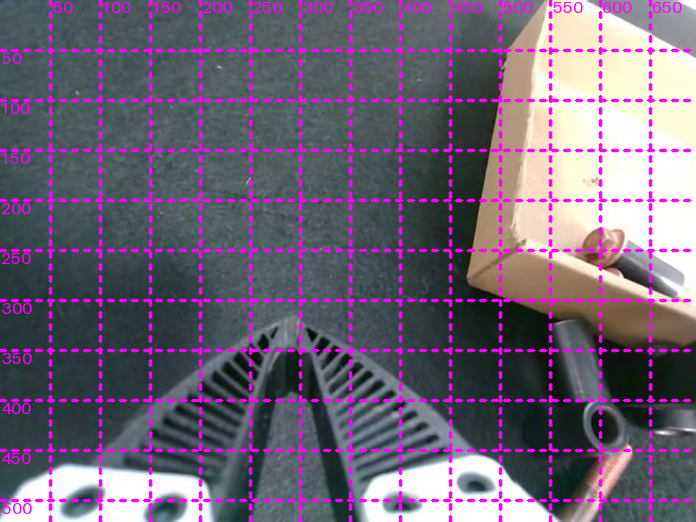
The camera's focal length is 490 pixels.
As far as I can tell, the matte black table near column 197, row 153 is 193mm from the camera.
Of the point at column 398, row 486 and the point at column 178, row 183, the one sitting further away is the point at column 178, row 183.
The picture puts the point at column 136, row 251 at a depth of 172mm.
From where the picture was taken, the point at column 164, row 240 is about 176mm away.
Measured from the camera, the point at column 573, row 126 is 252mm away.
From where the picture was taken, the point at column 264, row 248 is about 184mm away.
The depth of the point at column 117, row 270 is 167mm.
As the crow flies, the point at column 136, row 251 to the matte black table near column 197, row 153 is 46mm.
